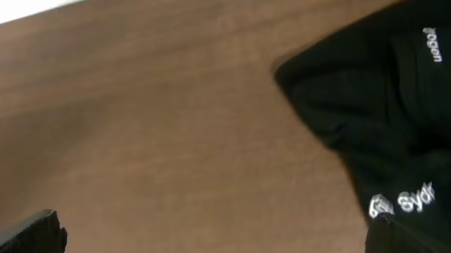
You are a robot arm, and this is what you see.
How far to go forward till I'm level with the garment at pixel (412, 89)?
~20.4 centimeters
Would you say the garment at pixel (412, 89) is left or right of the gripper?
right
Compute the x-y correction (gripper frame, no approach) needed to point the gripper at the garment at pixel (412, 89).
17.7 centimeters to the right and 3.7 centimeters down
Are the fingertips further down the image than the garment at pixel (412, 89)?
yes
